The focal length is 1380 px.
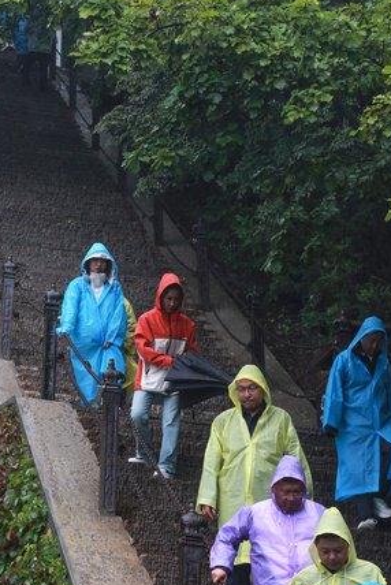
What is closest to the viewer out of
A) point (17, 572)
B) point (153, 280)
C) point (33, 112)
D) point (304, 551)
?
point (304, 551)

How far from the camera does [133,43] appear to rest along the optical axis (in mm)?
11714

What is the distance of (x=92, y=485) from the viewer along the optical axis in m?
9.18

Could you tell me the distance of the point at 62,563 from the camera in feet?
27.2

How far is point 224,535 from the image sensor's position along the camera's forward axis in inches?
283

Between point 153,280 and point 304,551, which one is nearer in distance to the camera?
point 304,551

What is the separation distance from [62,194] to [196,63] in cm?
808

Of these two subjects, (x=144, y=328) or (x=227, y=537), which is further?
(x=144, y=328)

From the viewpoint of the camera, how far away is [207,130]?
13.1 meters

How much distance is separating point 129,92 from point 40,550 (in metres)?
8.59

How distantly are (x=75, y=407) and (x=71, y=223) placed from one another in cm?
748

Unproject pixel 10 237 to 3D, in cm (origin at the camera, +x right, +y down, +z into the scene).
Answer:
(-230, -69, 1718)

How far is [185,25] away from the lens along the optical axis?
442 inches

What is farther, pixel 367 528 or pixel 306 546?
pixel 367 528

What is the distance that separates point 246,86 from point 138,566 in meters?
4.65

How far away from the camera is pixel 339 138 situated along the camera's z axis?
11.4m

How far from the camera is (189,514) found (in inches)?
273

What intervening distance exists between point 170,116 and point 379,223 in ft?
7.40

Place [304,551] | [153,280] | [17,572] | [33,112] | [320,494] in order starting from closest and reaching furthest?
[304,551] → [17,572] → [320,494] → [153,280] → [33,112]

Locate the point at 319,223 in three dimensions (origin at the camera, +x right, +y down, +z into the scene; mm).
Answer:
(1081, -603, 12084)

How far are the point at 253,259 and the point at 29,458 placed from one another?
678 cm

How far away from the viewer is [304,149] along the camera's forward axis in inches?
456

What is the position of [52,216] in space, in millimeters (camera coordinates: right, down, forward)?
(-1891, -1004, 18308)
